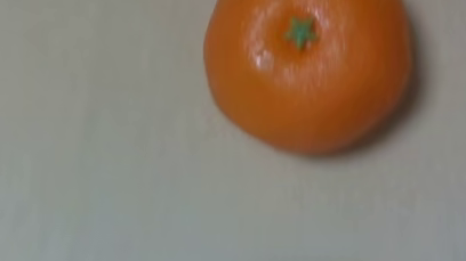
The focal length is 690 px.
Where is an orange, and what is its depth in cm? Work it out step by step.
Position in the image: (308, 41)
Endpoints: (215, 9), (406, 85)
Apparent size = sqrt((406 - 215)^2 + (85 - 9)^2) = 206 px
Real size ≈ 7.5 cm
Distance = focal length * real size / apparent size = 690 * 7.5 / 206 = 25.1 cm
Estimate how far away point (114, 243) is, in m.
0.30
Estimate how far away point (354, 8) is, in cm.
23.5
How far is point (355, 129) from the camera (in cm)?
25.2
